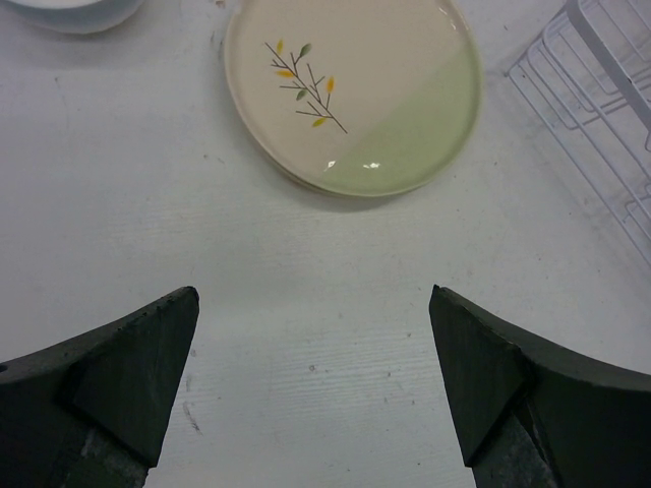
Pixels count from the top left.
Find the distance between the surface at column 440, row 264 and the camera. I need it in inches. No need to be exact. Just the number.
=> 14
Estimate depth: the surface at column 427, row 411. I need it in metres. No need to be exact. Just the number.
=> 0.33
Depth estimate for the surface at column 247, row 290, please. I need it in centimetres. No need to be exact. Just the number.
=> 31
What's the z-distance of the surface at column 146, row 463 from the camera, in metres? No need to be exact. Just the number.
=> 0.11
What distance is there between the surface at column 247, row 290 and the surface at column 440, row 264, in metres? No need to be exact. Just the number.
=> 0.17
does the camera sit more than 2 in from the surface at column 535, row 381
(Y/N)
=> Y
